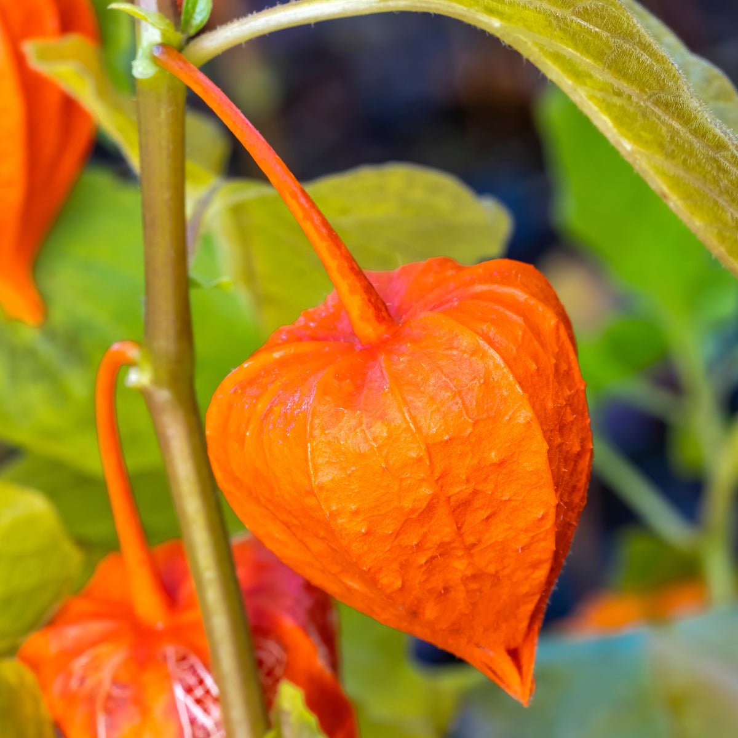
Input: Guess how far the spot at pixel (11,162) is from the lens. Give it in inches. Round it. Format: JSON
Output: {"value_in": 8}
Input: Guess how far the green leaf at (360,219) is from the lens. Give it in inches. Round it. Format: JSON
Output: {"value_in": 8}
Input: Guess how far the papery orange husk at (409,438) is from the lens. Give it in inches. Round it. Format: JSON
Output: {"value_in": 6}
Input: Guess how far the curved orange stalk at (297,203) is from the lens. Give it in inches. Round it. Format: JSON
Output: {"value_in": 6}
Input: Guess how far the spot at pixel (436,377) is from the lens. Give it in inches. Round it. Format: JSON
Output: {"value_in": 6}
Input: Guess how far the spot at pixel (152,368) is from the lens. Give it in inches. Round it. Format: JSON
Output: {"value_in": 7}
